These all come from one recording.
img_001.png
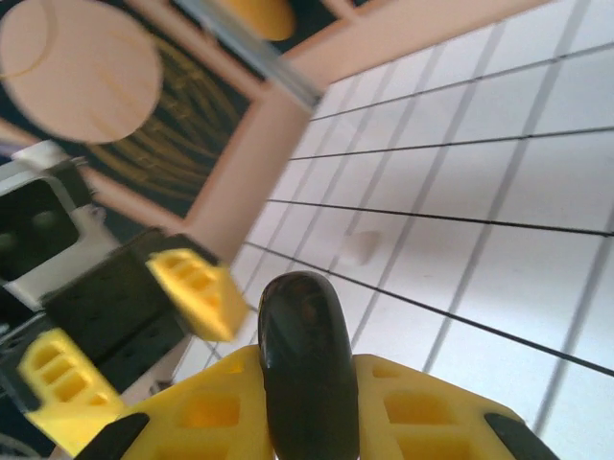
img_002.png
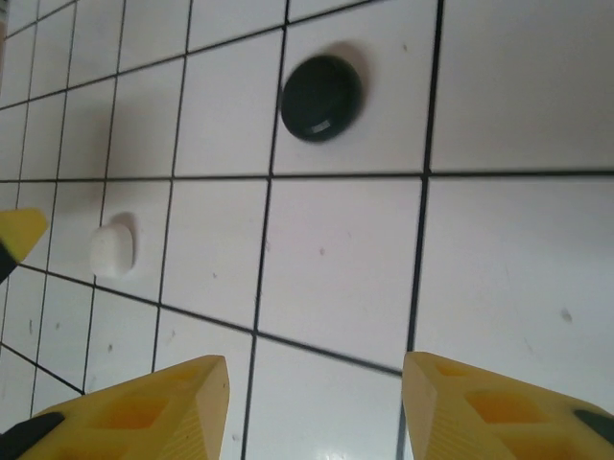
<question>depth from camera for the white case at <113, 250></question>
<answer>From the lens, the white case at <113, 250> is about 0.317 metres away.</answer>
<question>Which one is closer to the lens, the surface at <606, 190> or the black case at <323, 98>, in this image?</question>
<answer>Out of the surface at <606, 190> and the black case at <323, 98>, closest to the camera is the surface at <606, 190>.</answer>
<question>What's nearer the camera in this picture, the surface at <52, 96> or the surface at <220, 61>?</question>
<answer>Checking the surface at <52, 96> against the surface at <220, 61>, the one with less depth is the surface at <220, 61>.</answer>
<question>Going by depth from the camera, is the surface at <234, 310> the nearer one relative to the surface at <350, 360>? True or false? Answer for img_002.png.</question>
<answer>False</answer>
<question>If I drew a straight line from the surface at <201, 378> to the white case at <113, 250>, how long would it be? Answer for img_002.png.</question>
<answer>The vector from the surface at <201, 378> to the white case at <113, 250> has a length of 0.280 metres.</answer>
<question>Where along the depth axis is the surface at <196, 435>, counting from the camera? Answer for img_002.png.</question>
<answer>In camera coordinates, the surface at <196, 435> has a depth of 0.071 metres.</answer>
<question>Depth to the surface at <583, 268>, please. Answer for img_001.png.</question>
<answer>The distance from the camera to the surface at <583, 268> is 0.289 metres.</answer>
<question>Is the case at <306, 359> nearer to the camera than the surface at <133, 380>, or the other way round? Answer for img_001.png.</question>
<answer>Looking at the surface at <133, 380> and the case at <306, 359>, what sits nearer the lens is the case at <306, 359>.</answer>
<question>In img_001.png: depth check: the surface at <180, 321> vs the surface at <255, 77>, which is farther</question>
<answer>Between the surface at <255, 77> and the surface at <180, 321>, the one that lies farther from the camera is the surface at <255, 77>.</answer>
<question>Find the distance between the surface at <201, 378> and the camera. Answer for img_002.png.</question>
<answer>The distance from the camera to the surface at <201, 378> is 0.076 metres.</answer>
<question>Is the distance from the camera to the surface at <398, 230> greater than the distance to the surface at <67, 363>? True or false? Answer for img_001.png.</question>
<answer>True</answer>
